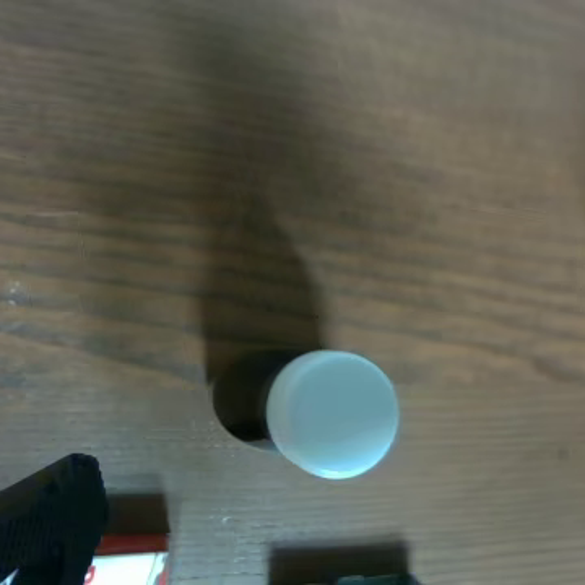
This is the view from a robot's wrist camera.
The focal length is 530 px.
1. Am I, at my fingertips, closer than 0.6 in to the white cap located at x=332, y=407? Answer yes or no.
No
